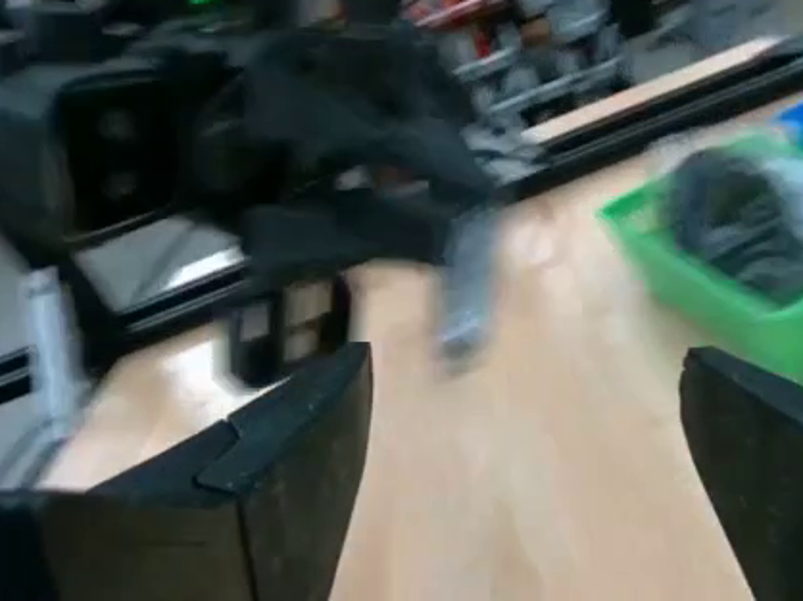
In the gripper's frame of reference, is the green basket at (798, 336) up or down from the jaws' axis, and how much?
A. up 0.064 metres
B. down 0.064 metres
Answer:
B.
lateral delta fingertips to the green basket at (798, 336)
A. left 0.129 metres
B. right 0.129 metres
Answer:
B.
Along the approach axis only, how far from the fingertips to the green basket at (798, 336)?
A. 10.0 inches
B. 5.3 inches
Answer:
B.
